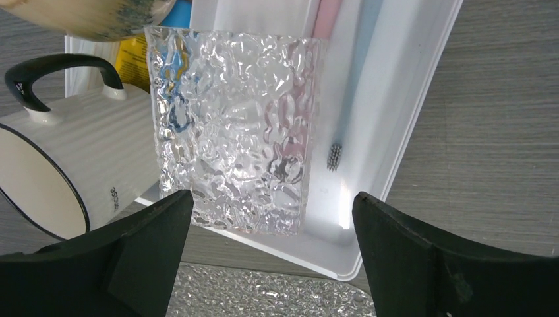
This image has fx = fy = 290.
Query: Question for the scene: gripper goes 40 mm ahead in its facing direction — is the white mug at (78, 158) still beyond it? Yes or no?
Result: no
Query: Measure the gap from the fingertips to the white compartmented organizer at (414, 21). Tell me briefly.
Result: roughly 153 mm
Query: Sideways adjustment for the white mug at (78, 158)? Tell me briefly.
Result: Roughly 109 mm left.
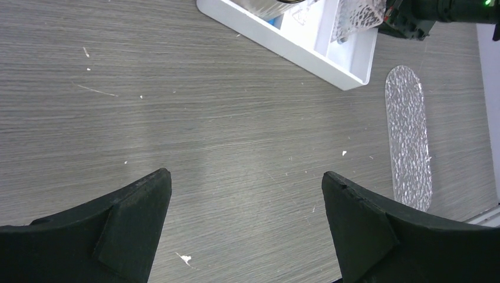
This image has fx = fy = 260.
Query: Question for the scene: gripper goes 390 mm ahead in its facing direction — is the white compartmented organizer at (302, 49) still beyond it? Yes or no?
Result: no
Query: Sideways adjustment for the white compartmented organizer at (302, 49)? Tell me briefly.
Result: Roughly 74 mm right.
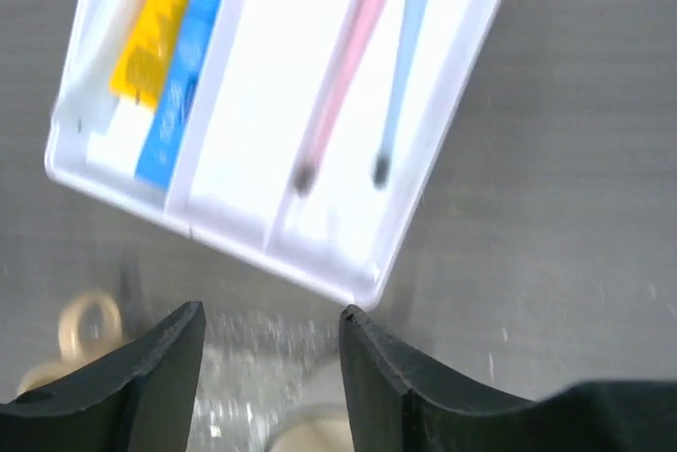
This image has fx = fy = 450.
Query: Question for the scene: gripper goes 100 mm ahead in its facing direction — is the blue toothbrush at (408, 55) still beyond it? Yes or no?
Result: yes
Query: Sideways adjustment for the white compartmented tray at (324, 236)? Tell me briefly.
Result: Roughly 38 mm right.
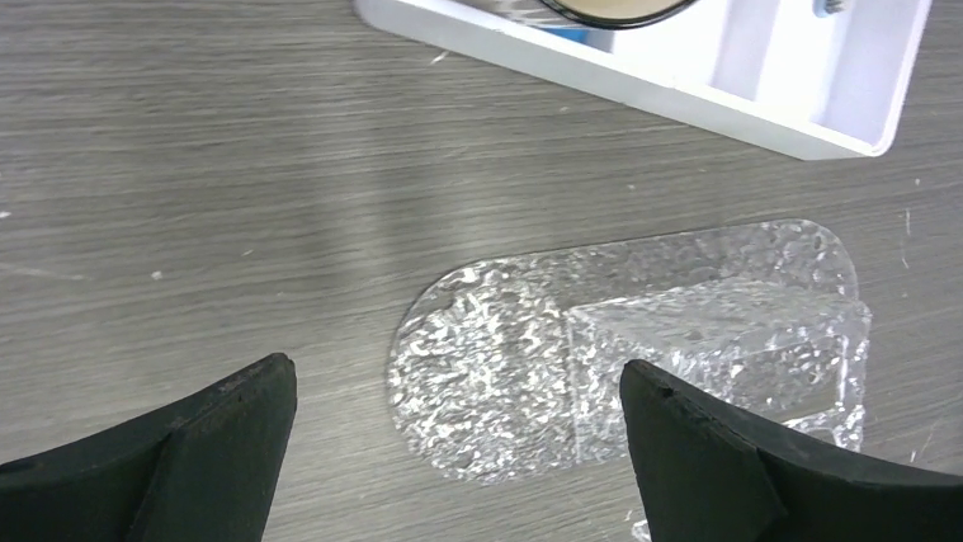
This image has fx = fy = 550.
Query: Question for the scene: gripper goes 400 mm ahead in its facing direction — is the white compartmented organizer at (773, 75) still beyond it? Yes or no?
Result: no
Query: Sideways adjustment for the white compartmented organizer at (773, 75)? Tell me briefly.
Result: Roughly 169 mm right.
